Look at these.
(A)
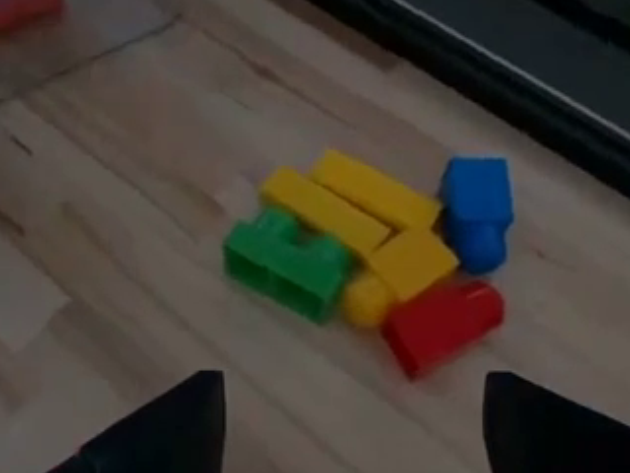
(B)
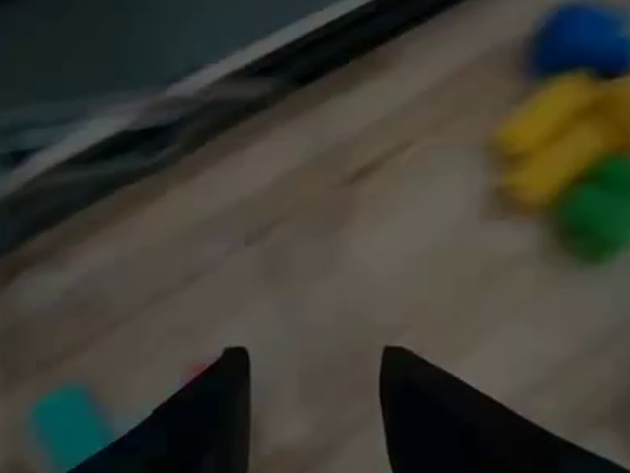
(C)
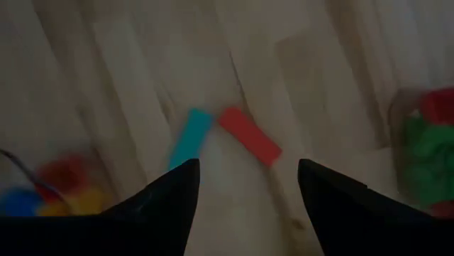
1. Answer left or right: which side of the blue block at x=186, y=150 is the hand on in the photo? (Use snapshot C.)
Right.
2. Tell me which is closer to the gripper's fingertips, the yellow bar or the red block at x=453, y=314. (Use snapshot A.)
The red block.
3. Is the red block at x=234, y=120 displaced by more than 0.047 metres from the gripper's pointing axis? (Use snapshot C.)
No.
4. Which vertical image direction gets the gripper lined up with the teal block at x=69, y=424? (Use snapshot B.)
Down.
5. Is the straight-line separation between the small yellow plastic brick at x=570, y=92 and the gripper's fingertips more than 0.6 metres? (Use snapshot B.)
No.
